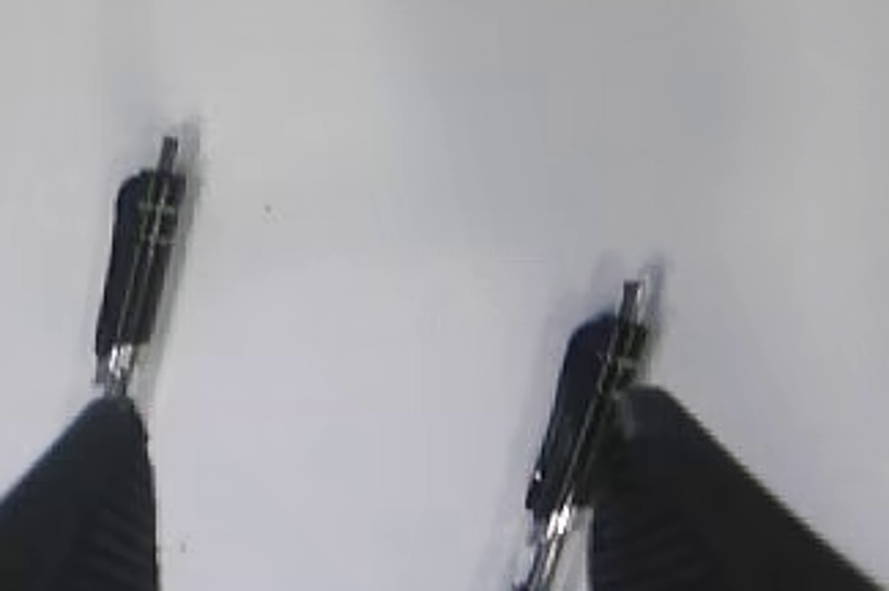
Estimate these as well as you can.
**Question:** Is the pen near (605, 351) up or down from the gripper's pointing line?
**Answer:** Move down.

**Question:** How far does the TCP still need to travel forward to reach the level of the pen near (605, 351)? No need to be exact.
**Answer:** Close to 15 centimetres.

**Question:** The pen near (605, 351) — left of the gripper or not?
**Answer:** No.

